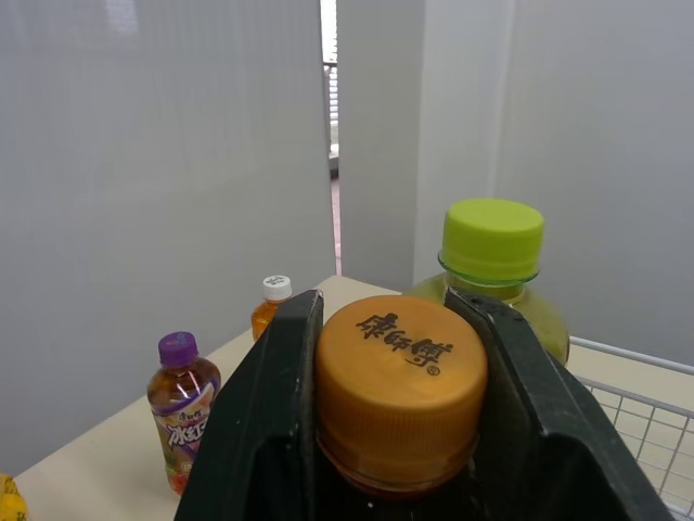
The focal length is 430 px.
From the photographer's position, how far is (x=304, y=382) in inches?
2.53

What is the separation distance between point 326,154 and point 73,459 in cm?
66.2

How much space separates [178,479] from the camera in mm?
365

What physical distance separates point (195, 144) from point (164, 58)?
12.5 cm

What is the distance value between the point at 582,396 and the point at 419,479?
28 mm

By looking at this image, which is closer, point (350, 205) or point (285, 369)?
point (285, 369)

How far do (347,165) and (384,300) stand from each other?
0.806m

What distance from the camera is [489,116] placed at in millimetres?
825

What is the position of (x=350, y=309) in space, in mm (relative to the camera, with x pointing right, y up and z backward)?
(1, -9, -82)

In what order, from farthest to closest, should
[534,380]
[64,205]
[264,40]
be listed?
[264,40]
[64,205]
[534,380]

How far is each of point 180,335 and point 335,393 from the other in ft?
1.049

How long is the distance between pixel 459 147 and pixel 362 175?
0.191m

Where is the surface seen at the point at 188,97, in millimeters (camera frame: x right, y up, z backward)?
(-233, 239, -619)

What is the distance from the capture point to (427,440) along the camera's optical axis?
0.210 ft

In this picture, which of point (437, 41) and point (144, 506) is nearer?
point (144, 506)

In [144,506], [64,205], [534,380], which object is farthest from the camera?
[64,205]

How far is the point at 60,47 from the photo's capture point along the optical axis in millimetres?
478

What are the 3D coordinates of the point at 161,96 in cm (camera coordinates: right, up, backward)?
(-25.9, 22.8, -58.6)

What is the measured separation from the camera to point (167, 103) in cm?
59.6

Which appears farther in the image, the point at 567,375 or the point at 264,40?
the point at 264,40

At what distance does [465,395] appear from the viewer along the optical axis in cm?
6.5

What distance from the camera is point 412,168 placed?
2.521 ft

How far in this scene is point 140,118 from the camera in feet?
1.873
